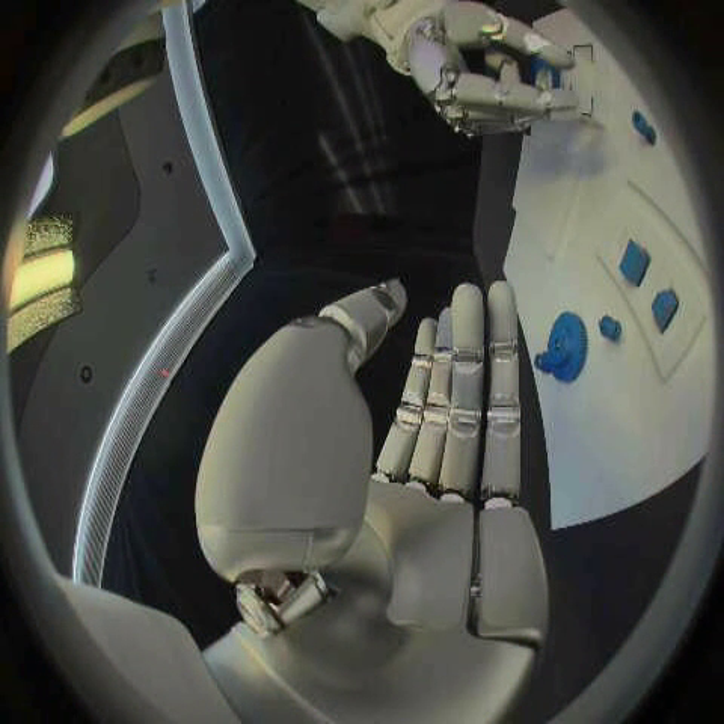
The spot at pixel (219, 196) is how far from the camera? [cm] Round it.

About 139 cm.

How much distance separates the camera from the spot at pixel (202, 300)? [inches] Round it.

About 48 in.

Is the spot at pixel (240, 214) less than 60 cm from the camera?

No.

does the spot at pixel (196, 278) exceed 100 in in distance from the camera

No.

